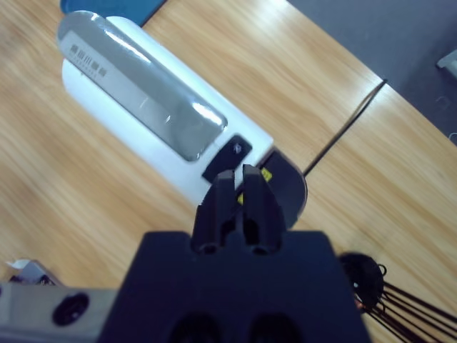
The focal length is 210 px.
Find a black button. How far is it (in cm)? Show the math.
Position in the image: (229, 157)
Edge pixels: (210, 181), (244, 139)
Size in pixels = √((244 − 210)² + (181 − 139)²) = 54 px
True size ≈ 4.6 cm
Distance from the camera = focal length × true size ÷ size in pixels = 210 × 4.6 ÷ 54 = 17.9 cm
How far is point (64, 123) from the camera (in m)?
0.39
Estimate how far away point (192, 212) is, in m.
0.39
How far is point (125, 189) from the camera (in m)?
0.39
